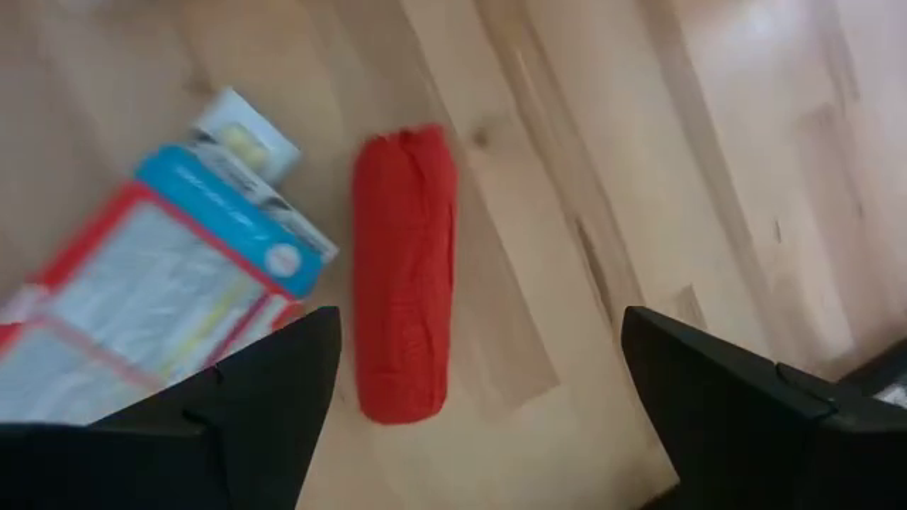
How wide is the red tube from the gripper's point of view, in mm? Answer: About 41 mm.
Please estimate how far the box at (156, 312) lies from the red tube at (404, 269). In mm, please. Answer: That's roughly 87 mm.
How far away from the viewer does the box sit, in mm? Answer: 158 mm.
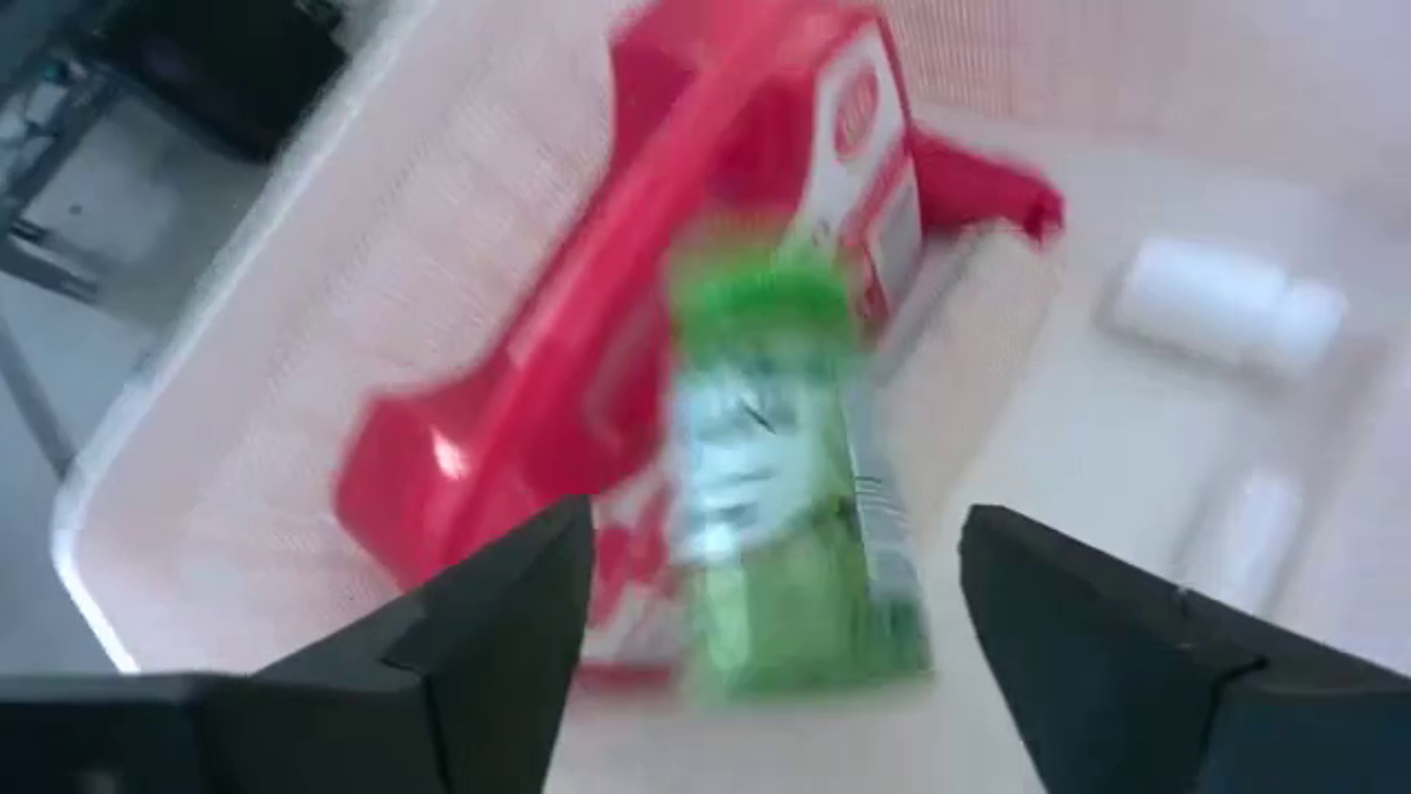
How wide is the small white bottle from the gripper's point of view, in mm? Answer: About 52 mm.
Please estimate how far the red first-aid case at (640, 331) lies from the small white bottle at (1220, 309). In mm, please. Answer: That's roughly 247 mm.
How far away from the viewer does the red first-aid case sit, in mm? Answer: 219 mm.
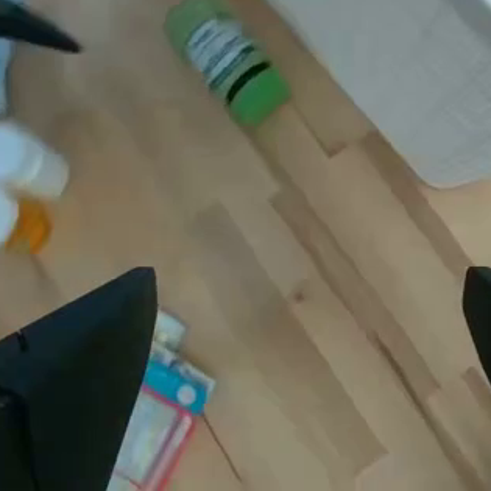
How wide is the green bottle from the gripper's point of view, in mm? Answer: About 42 mm.
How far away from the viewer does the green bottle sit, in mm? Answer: 345 mm.
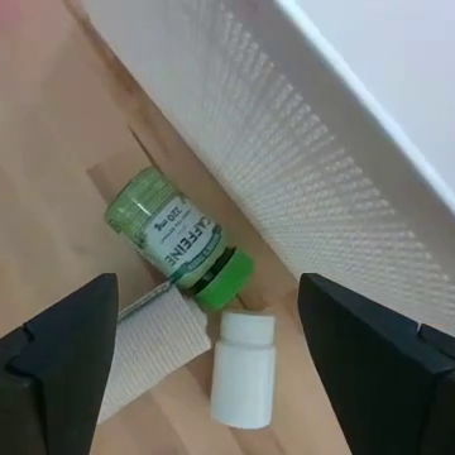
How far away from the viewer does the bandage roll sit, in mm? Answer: 262 mm.
